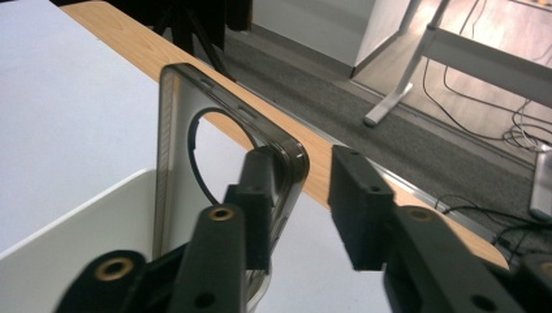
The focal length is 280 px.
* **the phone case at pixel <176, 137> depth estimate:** 14.4 cm
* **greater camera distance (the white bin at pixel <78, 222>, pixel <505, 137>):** pixel <505, 137>
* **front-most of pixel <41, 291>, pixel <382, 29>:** pixel <41, 291>
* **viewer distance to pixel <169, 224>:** 18.2 cm
